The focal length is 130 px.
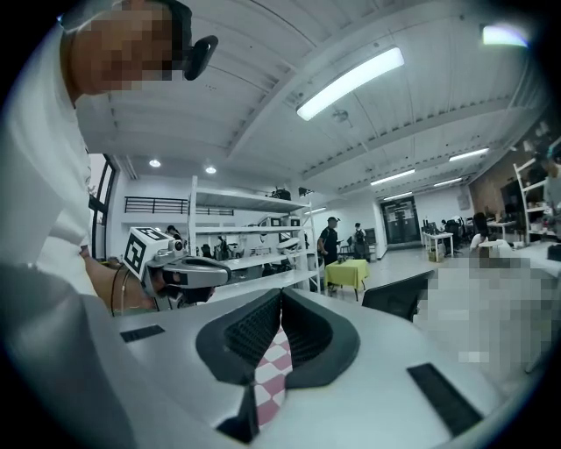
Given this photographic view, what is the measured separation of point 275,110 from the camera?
1.469m

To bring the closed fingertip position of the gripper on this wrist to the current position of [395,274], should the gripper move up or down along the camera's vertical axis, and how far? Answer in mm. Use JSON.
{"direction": "down", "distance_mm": 1280}

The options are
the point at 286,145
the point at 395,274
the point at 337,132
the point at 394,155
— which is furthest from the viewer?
the point at 395,274

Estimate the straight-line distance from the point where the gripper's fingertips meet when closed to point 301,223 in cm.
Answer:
247.7

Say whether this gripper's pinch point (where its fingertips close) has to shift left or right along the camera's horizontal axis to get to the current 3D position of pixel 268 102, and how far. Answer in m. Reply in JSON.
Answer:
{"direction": "left", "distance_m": 0.146}

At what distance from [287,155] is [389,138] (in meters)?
2.002

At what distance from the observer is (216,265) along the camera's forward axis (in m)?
0.213

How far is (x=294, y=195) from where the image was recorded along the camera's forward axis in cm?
303.8

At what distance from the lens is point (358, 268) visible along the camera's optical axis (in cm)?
203.0

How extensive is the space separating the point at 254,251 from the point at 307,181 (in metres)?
3.401

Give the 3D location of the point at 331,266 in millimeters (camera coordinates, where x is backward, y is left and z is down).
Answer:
(-2387, -933, 815)

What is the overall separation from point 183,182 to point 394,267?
30.714 feet

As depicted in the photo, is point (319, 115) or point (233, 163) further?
point (233, 163)

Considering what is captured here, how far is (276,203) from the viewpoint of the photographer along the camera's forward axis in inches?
82.91

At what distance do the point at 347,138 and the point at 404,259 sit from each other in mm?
4460

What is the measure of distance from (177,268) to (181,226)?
26.149ft

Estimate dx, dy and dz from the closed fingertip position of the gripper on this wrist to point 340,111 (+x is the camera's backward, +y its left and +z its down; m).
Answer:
(-1.035, -0.642, -1.280)

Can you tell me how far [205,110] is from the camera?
49.35 inches

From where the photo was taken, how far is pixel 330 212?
5412mm

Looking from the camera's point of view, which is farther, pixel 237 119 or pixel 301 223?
pixel 301 223

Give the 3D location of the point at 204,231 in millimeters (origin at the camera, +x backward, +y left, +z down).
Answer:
(-1242, 794, 79)

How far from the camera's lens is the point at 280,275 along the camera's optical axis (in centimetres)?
228.4

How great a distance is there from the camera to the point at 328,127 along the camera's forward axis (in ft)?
5.950

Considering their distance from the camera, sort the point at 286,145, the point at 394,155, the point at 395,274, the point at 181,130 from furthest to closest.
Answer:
1. the point at 395,274
2. the point at 394,155
3. the point at 286,145
4. the point at 181,130

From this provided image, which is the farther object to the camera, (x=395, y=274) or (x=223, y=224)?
(x=223, y=224)

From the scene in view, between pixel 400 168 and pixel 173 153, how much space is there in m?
5.635

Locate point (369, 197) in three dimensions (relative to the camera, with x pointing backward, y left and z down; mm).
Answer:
(-4418, -3235, -957)
